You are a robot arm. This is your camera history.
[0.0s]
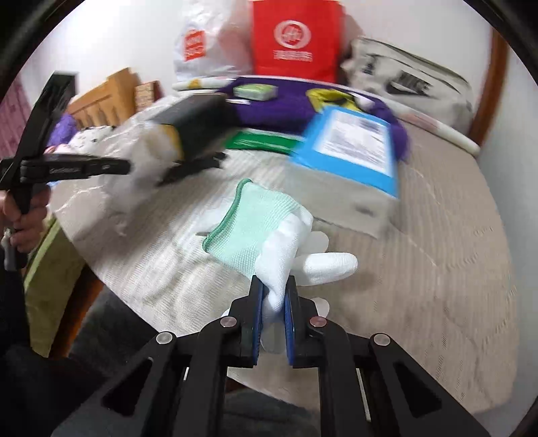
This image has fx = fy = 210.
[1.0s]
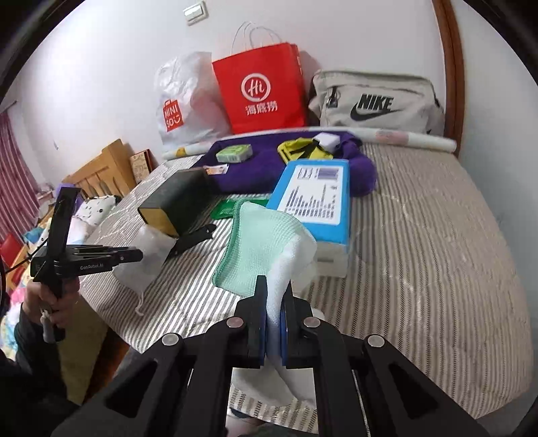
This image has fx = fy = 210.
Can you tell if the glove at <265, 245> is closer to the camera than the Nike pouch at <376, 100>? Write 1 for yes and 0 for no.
1
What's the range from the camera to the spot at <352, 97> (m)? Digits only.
0.405
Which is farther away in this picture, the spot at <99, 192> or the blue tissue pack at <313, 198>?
spot at <99, 192>
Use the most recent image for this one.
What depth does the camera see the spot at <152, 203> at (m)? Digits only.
0.284
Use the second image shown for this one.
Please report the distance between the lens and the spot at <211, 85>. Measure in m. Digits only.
0.510
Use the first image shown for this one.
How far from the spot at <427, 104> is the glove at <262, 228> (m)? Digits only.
0.504
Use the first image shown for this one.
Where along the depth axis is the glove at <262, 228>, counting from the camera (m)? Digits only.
0.136
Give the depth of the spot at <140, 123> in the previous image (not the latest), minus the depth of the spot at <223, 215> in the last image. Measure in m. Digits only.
0.060
